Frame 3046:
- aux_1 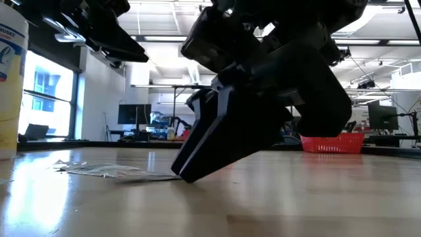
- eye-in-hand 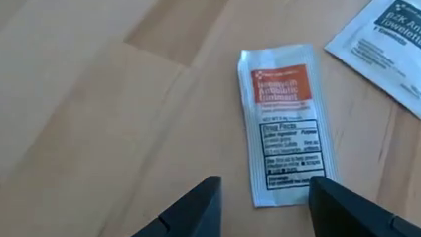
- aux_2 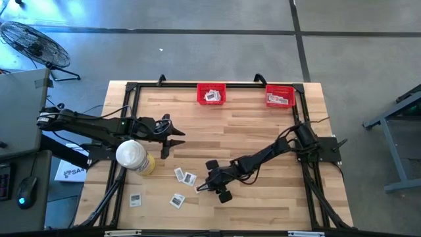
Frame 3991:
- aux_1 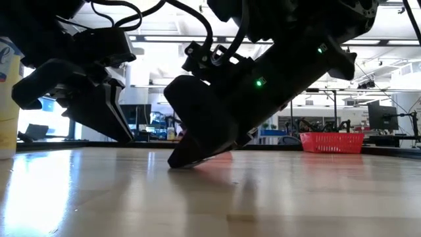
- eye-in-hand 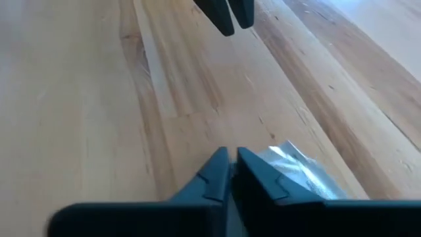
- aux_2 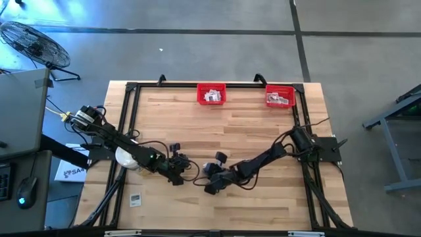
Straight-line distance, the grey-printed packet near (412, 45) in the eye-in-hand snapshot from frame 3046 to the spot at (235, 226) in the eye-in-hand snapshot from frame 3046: four inches.
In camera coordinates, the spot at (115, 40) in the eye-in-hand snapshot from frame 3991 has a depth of six inches.
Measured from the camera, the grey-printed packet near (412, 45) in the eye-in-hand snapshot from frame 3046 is five inches away.
